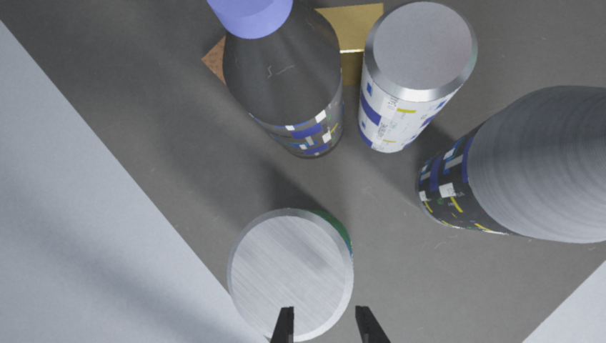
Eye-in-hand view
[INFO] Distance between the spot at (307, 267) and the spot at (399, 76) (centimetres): 10 centimeters
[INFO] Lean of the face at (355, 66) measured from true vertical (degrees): 0°
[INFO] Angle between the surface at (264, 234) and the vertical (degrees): 90°
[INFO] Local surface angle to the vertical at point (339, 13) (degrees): 90°
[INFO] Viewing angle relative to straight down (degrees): 11°
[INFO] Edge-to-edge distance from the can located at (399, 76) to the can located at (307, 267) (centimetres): 7 centimeters
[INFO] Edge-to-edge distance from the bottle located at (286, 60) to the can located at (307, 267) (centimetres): 5 centimeters
